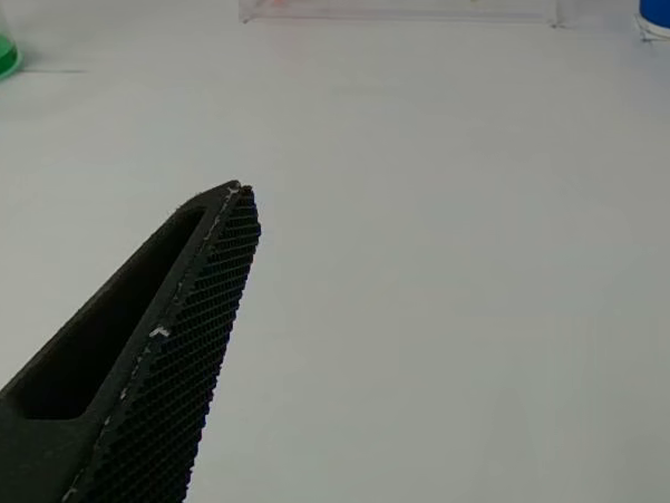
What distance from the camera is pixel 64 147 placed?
433 mm

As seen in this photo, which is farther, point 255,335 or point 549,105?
point 549,105

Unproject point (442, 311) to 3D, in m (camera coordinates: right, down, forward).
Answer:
(0.045, 0.025, 0.301)

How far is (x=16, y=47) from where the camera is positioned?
52.2 cm

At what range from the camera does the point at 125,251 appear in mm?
354

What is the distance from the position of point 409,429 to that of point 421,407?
11mm

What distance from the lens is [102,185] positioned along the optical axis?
399mm

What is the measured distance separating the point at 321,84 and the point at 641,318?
26.3cm

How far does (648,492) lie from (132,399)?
0.198m

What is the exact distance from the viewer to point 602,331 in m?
0.282

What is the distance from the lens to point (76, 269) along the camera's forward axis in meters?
0.348

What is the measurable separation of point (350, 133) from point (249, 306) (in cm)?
14.3

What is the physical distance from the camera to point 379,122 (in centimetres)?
42.5

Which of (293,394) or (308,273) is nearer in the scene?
(293,394)

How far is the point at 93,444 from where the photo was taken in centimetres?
8.0

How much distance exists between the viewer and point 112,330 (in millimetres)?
99

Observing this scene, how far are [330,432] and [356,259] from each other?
0.306 feet

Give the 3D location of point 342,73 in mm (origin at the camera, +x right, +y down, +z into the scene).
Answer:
(6, -116, 477)

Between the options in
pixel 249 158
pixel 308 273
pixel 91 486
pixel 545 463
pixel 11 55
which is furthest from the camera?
pixel 11 55

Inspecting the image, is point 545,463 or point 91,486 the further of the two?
point 545,463

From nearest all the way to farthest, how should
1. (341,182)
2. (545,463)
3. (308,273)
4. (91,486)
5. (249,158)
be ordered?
(91,486) → (545,463) → (308,273) → (341,182) → (249,158)

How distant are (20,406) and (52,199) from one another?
32.8 cm

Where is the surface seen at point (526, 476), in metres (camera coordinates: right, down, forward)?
(0.064, 0.075, 0.238)
